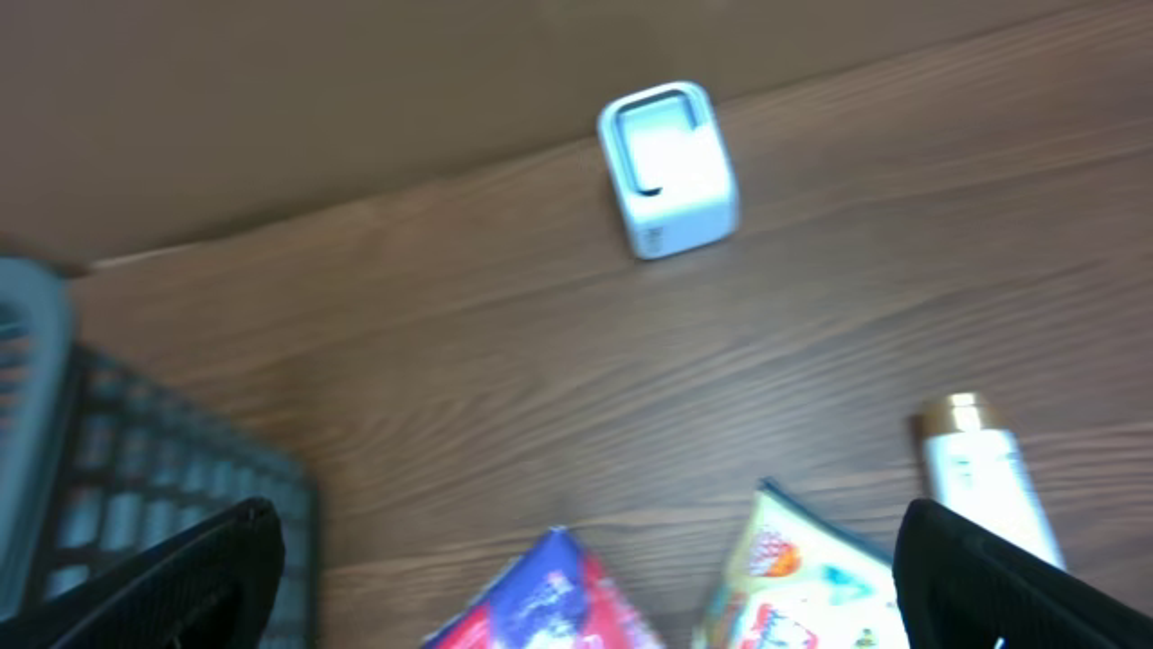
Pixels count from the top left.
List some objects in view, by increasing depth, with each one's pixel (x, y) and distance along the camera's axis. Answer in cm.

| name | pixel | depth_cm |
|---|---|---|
| teal plastic basket | [101, 464] | 28.5 |
| colorful snack packet | [793, 577] | 37.0 |
| white bottle | [975, 467] | 37.2 |
| colorful snack packet | [557, 594] | 38.1 |
| white plastic container | [669, 163] | 48.6 |

